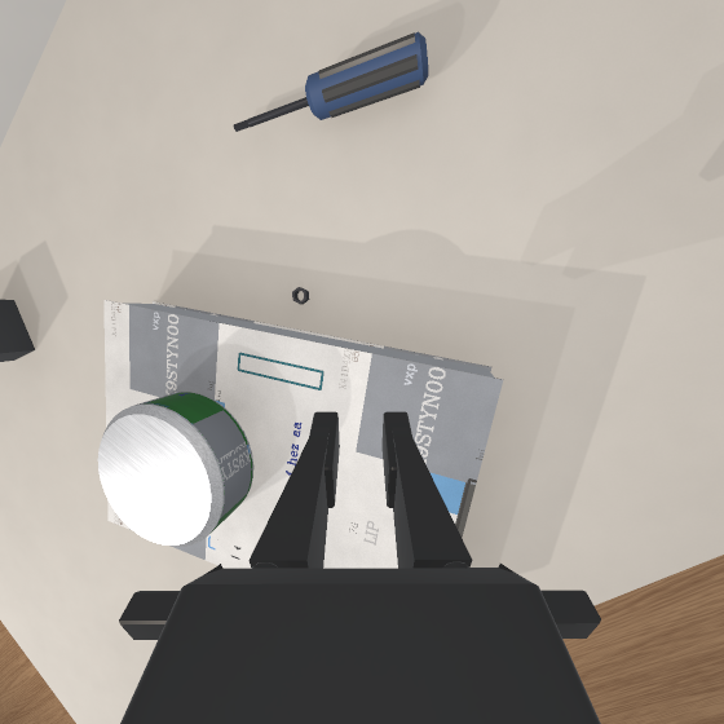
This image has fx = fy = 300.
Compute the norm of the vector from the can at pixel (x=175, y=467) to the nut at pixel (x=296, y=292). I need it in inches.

4.8 in

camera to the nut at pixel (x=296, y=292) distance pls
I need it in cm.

19.9 cm

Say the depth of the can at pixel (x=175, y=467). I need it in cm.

15.9 cm

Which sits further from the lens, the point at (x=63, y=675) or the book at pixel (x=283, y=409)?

The point at (x=63, y=675)

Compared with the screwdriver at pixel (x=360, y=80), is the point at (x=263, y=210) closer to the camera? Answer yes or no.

No

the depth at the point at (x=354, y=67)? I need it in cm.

15.2 cm

